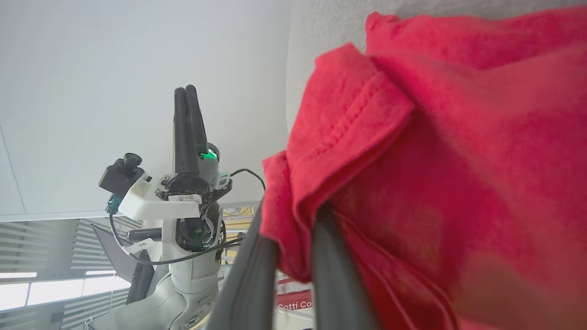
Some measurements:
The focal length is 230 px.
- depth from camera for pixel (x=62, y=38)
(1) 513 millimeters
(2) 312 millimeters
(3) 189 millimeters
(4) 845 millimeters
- 1
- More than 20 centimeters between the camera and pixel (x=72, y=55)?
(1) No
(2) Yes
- 2
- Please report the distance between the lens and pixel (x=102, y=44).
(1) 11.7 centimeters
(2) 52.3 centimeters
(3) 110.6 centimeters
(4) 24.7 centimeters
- 2
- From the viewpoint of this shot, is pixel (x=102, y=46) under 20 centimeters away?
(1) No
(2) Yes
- 1
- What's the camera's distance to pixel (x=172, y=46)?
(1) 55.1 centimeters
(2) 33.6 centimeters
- 1
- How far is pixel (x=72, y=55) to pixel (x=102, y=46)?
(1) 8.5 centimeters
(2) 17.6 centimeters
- 1
